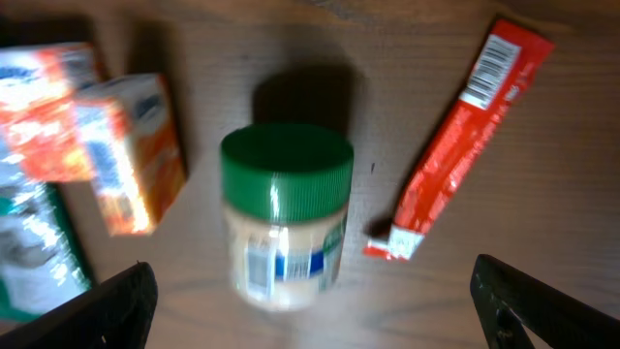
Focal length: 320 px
<question>With the camera looking straight north, which compass direction, east or west, leads from the red packet seen at x=515, y=51 toward the jar?</question>
<answer>west</answer>
<question>Suppose the image is a map with north at the top. Is the jar north of the red packet seen at x=515, y=51?</question>
<answer>no</answer>
<question>The arm sets a ruler down so it separates the red packet seen at x=515, y=51 from the jar. Which side of the ruler is the jar on in the image, left or right?</question>
<answer>left</answer>
